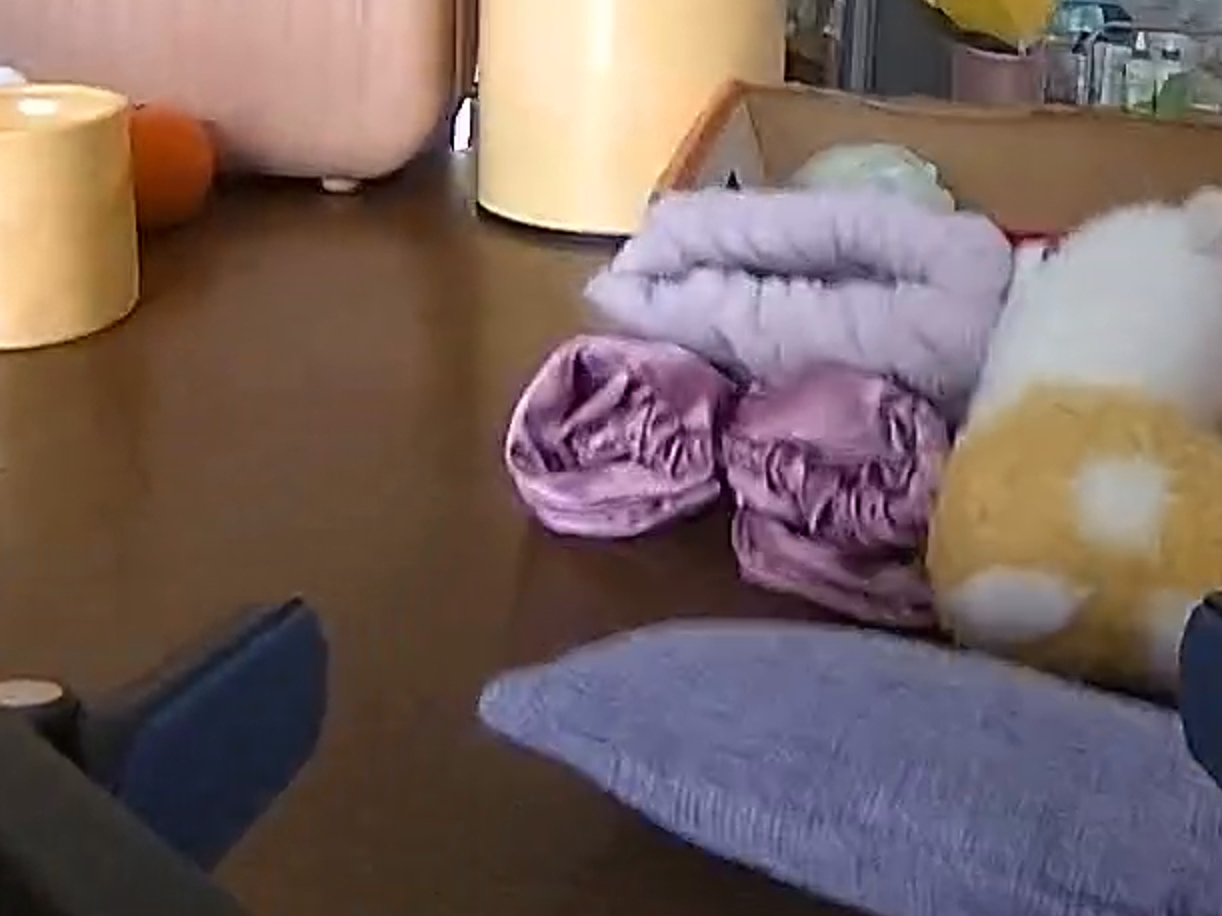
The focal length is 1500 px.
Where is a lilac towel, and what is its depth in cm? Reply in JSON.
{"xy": [773, 281], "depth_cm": 36.6}
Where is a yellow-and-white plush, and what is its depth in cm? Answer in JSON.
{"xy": [1095, 497], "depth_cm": 28.3}
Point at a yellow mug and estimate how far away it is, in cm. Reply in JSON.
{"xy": [19, 181], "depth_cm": 46.2}
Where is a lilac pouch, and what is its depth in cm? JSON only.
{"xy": [985, 805], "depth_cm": 21.7}
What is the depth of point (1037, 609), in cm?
28.2
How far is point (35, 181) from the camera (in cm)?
46.7
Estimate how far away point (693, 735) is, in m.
0.231
